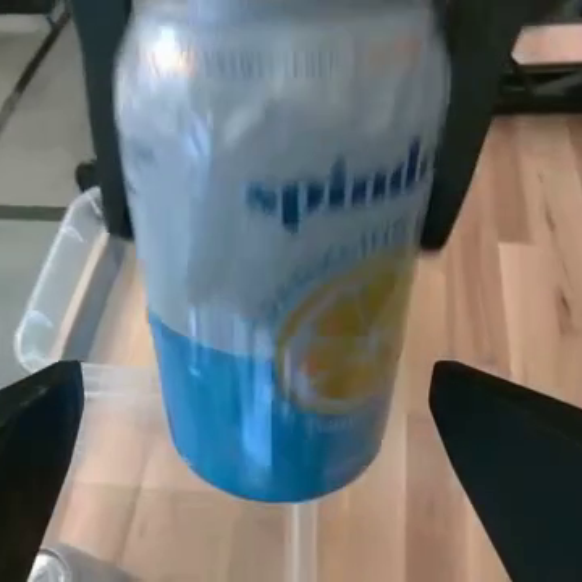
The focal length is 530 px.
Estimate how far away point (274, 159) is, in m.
0.085
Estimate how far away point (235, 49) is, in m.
0.081
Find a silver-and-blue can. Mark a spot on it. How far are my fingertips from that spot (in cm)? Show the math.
Where the fingertips would meet: pixel (265, 387), depth ≈ 11.0 cm
Silver-and-blue can: pixel (278, 275), depth ≈ 9.8 cm
Forward = object depth - fingertip depth = 9.8 - 11.0 = -1.2 cm
Right of the fingertips ≈ 0.1 cm
Down from the fingertips ≈ -2.3 cm
Distance = √(forward² + right² + down²) = √((-1.2)² + 0.1² + (-2.3)²) = 2.6 cm
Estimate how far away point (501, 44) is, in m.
0.098
